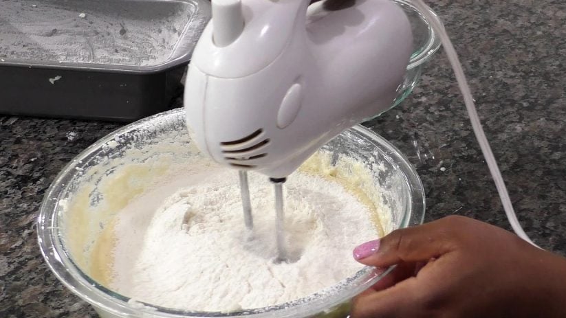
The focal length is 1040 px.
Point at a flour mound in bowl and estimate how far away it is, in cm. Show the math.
Pixel: (228, 254)
Edges: (112, 252), (382, 226)
Size in pixels = √((382 - 112)² + (252 - 226)²) = 271 px
Physical size ≈ 18.5 cm
Distance from the camera = focal length · physical size / size in pixels = 1040 · 18.5 / 271 = 71.0 cm
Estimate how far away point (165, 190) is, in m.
0.761
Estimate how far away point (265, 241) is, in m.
0.708
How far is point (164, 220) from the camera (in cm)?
72.7
